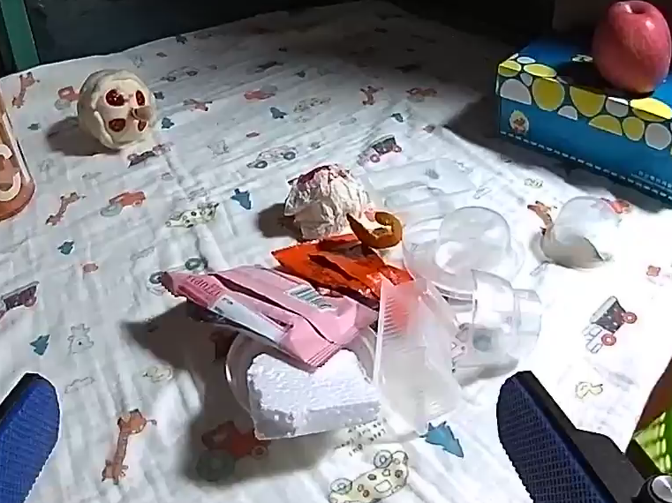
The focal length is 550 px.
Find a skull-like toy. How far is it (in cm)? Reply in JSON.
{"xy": [117, 111], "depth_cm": 54.6}
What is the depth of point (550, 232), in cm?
39.5
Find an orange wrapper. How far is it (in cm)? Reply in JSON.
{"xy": [346, 274], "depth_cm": 36.0}
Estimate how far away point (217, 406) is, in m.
0.316
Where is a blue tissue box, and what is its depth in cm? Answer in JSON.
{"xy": [611, 118], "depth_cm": 41.2}
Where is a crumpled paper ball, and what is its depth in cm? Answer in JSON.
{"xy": [327, 199], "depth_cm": 41.4}
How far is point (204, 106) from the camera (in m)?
0.645
